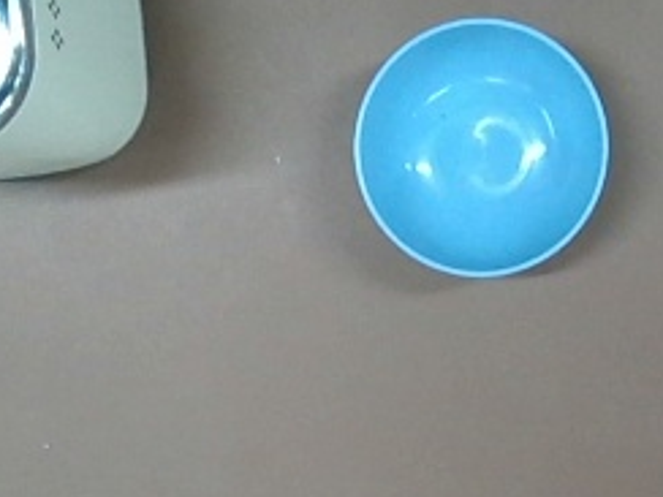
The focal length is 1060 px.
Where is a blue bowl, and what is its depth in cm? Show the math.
Position in the image: (482, 120)
Opposite edges: (482, 20), (482, 275)
Apparent size = 275 - 20 = 255 px
Physical size ≈ 13.7 cm
Depth = focal length × physical size / apparent size = 1060 × 13.7 / 255 = 56.9 cm
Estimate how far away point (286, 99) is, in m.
0.610
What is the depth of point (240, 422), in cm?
64.3
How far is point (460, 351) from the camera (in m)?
0.634
